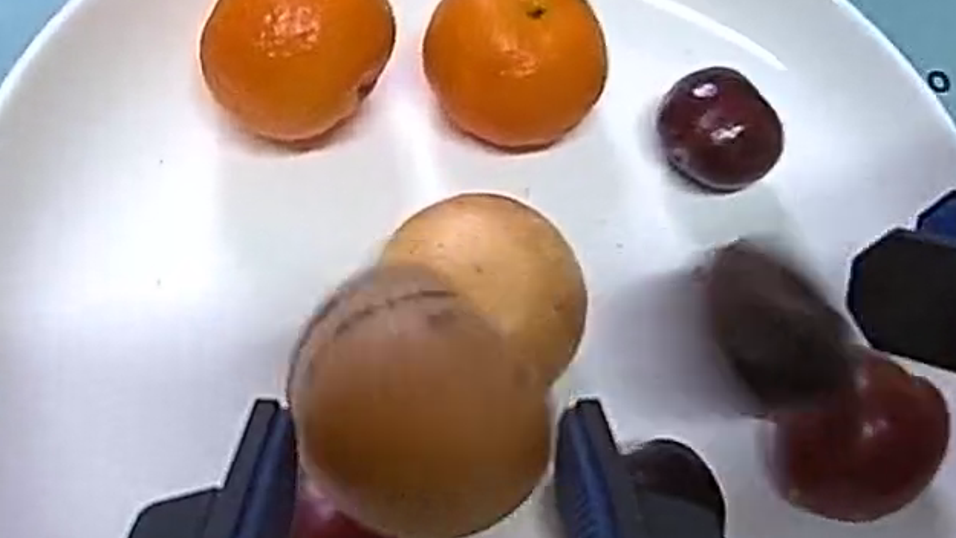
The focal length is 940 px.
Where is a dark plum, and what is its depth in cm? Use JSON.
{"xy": [718, 129], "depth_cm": 22.2}
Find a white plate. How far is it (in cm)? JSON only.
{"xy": [118, 164], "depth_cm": 21.1}
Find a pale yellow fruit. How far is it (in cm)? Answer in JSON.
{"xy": [516, 271], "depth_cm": 18.4}
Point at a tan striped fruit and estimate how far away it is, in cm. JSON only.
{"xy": [424, 424], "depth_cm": 11.6}
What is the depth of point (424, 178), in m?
0.229
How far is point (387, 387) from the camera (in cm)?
11.7
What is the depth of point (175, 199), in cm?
21.6
